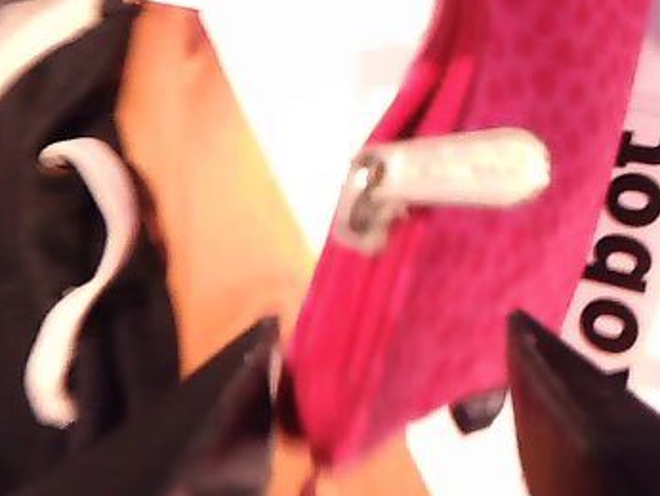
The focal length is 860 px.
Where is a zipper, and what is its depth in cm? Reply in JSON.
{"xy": [498, 166], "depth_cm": 10.7}
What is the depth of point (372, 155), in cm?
11.7
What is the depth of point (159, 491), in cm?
8.3
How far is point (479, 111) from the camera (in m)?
0.132
